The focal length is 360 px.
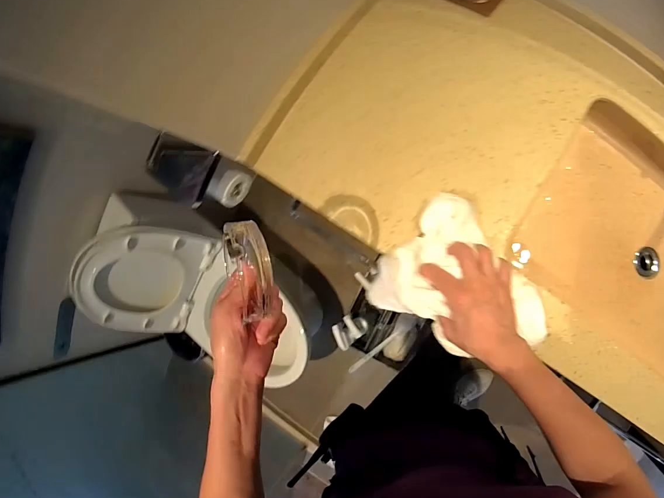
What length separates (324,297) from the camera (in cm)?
140.7

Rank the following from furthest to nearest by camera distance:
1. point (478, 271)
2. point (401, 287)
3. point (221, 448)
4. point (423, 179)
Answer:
point (423, 179)
point (401, 287)
point (478, 271)
point (221, 448)

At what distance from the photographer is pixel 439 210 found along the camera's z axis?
48.1cm

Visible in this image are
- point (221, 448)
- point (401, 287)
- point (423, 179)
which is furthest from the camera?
point (423, 179)

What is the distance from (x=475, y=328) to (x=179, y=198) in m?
1.138

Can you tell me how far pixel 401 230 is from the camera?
543 mm

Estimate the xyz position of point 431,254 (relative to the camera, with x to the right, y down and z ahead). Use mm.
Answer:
(137, 7, 482)

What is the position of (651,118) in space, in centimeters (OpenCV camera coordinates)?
(53.5, -25.7, 41.2)

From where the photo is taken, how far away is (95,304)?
84.1cm

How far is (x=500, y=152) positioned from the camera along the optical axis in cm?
49.8

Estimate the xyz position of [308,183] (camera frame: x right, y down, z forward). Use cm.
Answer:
(-4.2, -11.1, 60.3)

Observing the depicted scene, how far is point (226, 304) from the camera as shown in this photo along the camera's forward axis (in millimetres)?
374

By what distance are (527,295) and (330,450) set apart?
398 millimetres

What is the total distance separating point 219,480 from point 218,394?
0.334ft

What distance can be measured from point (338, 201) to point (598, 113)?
525 mm

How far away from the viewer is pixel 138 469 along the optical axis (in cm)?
145.1

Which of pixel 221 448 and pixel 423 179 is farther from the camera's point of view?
pixel 423 179

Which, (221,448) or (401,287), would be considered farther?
(401,287)

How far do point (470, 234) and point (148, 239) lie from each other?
850 millimetres

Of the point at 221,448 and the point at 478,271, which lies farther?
the point at 478,271

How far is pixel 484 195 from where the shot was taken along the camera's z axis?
1.653 ft

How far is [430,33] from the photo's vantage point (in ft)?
1.776

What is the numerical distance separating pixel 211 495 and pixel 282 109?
1.919ft
